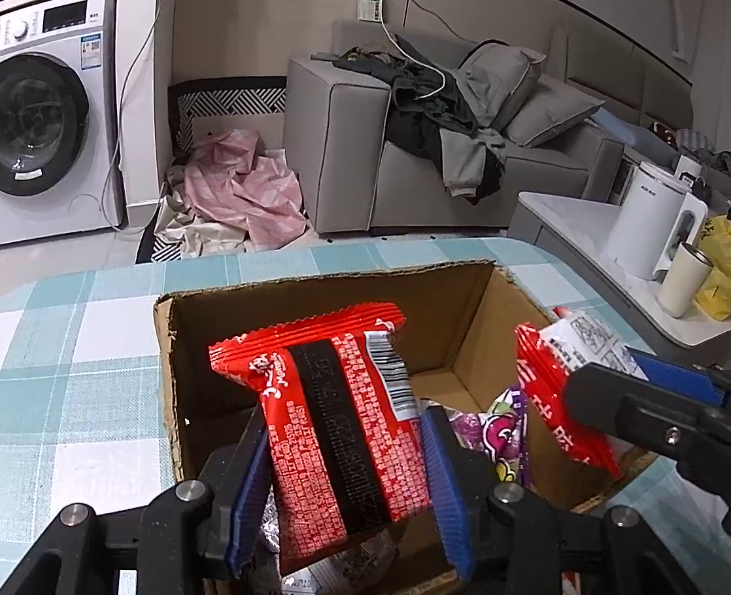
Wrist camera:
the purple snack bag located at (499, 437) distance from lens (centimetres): 19.2
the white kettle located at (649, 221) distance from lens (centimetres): 66.4
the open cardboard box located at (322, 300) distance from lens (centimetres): 21.4
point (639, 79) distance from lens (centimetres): 195.6
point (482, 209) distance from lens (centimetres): 140.4
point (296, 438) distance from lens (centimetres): 11.0
